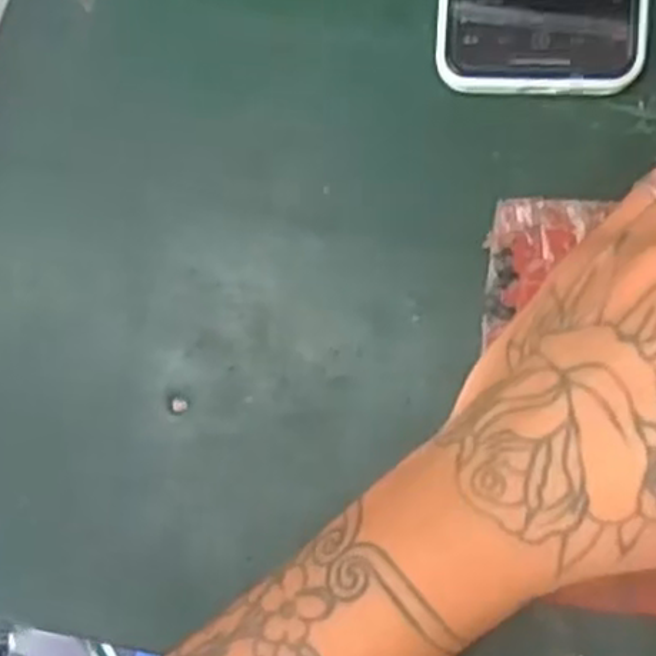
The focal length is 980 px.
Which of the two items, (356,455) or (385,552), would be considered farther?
(356,455)

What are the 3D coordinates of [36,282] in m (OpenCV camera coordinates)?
(-0.112, -0.017, 0.376)

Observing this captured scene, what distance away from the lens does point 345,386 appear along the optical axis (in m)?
0.364

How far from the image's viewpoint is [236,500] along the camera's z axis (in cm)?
36.1

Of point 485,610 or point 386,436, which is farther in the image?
point 386,436

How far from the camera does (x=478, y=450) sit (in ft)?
0.899

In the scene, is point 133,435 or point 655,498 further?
point 133,435

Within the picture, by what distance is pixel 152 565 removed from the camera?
35.7 centimetres

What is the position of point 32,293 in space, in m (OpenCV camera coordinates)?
(-0.114, -0.013, 0.375)

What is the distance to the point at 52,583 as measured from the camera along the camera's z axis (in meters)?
0.356

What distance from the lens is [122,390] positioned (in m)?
0.367

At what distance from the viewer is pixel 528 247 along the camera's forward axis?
321 mm

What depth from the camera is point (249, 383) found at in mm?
366

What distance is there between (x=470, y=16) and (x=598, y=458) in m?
0.185

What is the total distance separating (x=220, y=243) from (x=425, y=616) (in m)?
0.167

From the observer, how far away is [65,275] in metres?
0.374

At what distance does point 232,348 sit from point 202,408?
0.025 metres

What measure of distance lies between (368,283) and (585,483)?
5.29 inches

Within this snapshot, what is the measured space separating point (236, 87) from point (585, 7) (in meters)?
0.130

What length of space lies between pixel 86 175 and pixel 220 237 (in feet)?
0.192

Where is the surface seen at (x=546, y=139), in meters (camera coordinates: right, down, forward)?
(0.080, -0.068, 0.365)
